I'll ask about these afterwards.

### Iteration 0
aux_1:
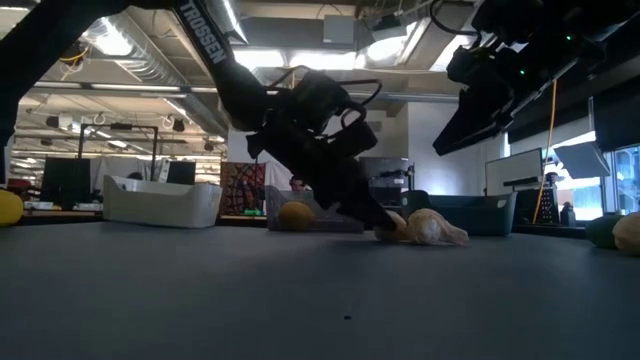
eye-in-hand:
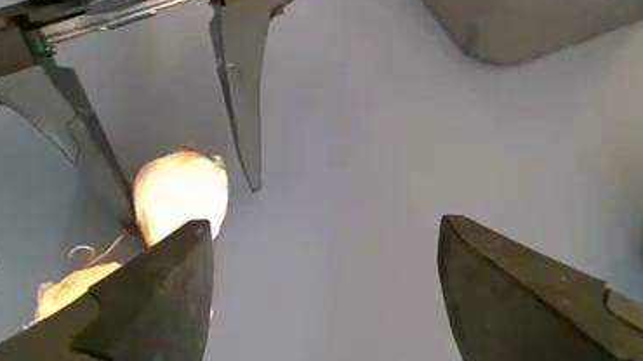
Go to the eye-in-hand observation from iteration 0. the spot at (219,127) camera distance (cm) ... 26.2
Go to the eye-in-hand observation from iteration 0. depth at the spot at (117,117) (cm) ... 26.1

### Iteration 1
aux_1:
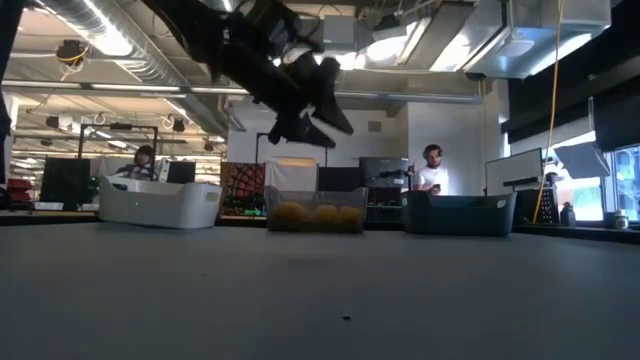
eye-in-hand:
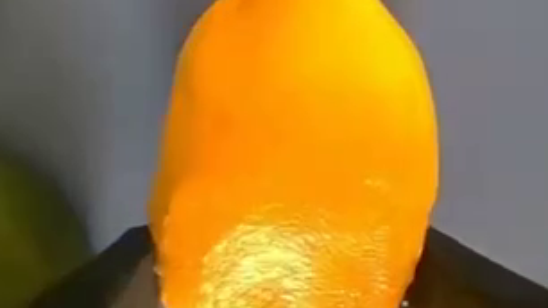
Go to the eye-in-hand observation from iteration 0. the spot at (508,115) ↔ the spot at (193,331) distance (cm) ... 22.5
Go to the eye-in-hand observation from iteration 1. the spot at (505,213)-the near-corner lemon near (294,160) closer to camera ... near-corner lemon near (294,160)
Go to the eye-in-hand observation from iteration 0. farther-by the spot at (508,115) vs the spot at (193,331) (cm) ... 18.9
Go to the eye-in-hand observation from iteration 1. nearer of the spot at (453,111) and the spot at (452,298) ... spot at (452,298)
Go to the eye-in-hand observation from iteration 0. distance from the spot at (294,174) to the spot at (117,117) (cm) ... 9.0
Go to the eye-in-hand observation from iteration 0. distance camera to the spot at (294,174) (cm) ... 25.3
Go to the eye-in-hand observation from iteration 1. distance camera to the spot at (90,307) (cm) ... 6.9
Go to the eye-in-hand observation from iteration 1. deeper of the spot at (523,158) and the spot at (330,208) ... spot at (523,158)
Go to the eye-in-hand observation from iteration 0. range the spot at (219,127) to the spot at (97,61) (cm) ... 7.6
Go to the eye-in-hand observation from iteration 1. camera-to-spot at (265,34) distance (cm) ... 9.0
